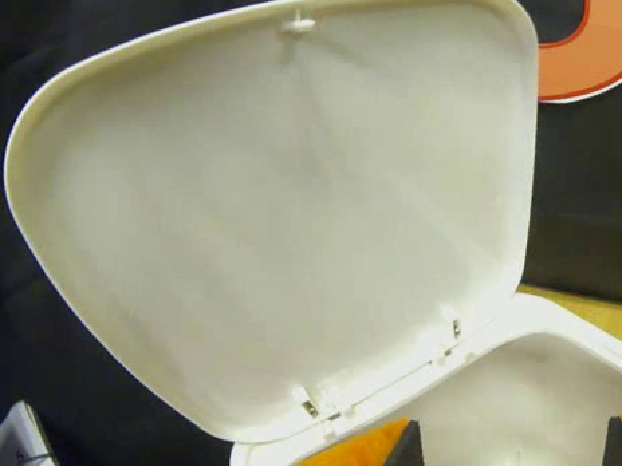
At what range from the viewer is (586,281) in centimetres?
44.3

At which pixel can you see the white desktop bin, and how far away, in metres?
[606, 393], 0.153 metres

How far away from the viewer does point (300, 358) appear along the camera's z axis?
6.68 inches

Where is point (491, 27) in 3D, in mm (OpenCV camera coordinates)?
(55, -85, 127)

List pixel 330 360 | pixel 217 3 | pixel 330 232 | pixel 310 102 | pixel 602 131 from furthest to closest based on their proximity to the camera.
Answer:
pixel 217 3 → pixel 602 131 → pixel 330 360 → pixel 330 232 → pixel 310 102

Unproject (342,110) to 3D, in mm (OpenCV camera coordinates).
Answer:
(7, -43, 132)

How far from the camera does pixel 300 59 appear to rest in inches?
4.65

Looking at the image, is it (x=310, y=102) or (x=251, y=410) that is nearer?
(x=310, y=102)

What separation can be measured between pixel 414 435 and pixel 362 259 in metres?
0.07

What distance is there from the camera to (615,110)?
0.30 m

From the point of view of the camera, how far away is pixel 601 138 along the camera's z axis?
1.068 ft

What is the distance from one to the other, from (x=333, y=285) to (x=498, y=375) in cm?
11.4

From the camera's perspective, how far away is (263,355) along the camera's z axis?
163 millimetres

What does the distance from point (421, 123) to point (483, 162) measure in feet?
0.12

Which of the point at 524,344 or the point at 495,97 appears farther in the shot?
the point at 524,344

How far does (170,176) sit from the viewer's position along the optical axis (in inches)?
4.90

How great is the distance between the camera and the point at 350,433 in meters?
0.17

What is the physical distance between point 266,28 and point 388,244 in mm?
99
